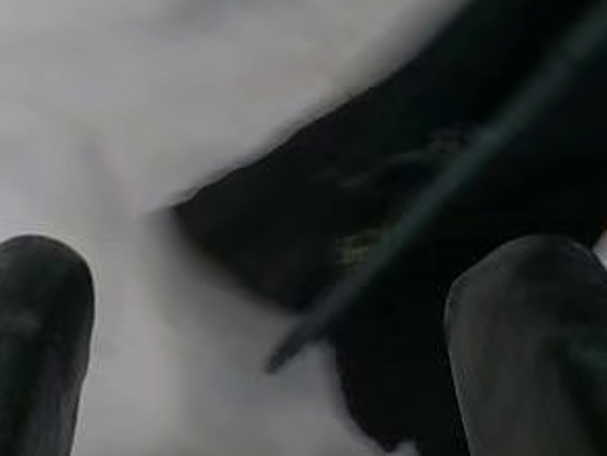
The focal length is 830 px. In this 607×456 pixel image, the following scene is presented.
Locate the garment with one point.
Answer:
[514,171]

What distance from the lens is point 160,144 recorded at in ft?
2.692

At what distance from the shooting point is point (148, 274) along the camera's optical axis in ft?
2.533

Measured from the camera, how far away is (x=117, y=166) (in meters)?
0.802

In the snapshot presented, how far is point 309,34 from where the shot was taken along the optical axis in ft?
2.977

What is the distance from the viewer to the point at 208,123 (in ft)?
2.760

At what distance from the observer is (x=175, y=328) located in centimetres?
76.2

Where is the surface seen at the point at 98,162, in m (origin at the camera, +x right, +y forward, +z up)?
(-0.199, 0.798, 0.063)

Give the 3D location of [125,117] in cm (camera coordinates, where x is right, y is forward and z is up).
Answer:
(-17.7, 82.2, 11.0)

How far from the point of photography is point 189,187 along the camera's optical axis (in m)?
0.811

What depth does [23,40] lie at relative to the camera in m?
0.827

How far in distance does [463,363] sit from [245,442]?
2.193ft
